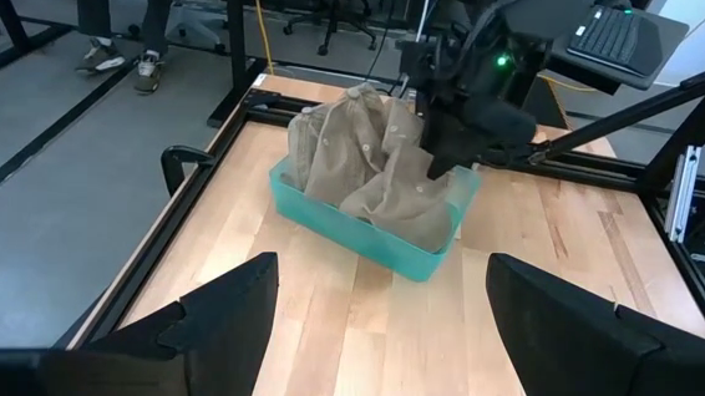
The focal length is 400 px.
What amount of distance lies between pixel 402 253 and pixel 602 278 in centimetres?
29.9

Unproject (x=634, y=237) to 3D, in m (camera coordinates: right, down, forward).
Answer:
(0.449, 0.063, 0.639)

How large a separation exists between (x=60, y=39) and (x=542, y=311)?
11.377 ft

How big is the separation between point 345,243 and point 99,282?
126.2 cm

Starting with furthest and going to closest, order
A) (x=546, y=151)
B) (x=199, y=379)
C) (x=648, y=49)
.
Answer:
(x=648, y=49) > (x=546, y=151) > (x=199, y=379)

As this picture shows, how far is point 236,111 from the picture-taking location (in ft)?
2.403

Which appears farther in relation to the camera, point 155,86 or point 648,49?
point 155,86

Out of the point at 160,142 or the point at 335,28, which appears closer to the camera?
the point at 160,142

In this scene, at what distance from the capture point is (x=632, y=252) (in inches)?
24.18

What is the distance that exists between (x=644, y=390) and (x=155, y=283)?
504 mm

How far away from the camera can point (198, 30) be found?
112.61 inches

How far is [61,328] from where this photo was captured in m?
1.269

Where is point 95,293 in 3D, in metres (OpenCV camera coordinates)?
(-0.891, 0.330, 1.376)

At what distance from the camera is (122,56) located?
2.521 meters

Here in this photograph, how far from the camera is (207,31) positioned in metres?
2.856

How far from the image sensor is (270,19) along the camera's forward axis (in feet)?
10.578

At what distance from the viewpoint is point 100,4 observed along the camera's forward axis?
2371 mm

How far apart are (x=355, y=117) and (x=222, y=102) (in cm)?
205.2

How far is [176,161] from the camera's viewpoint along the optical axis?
61.6 cm

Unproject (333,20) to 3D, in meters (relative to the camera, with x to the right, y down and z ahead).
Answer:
(-0.149, -1.368, 3.107)

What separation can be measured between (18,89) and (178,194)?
2.394 metres

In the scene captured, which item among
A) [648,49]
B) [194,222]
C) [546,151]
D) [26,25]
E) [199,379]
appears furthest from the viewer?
[26,25]
